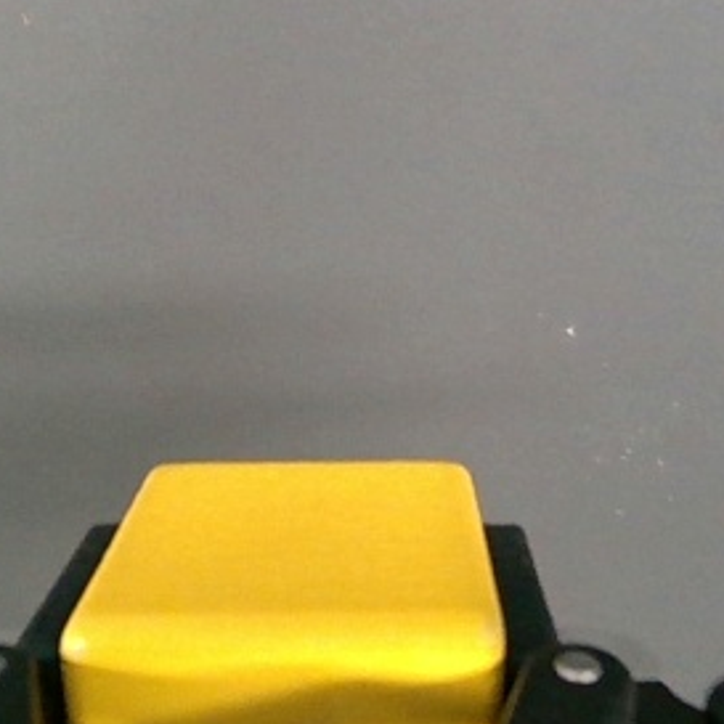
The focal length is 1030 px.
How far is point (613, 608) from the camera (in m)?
0.54
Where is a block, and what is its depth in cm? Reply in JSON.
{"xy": [287, 651], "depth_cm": 11.4}
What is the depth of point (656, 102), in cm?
48.5
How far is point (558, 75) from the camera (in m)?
0.48
